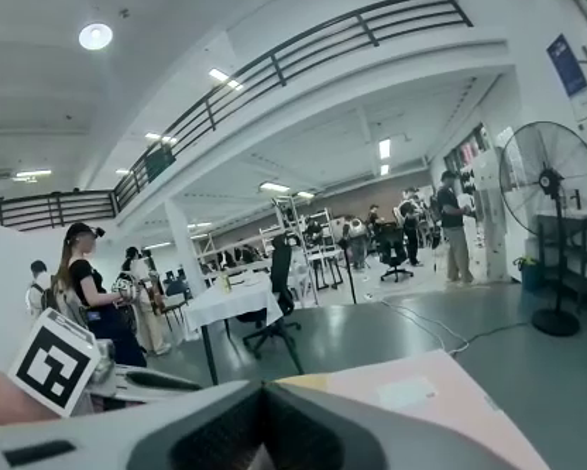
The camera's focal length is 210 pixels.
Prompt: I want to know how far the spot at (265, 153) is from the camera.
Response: 368.7 cm

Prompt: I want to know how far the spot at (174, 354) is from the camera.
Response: 225.3 cm

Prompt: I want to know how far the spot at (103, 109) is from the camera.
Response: 350.2 cm

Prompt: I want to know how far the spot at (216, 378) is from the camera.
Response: 136.0 cm

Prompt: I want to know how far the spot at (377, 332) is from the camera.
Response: 179.9 cm

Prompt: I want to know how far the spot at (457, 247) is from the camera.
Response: 280.3 cm

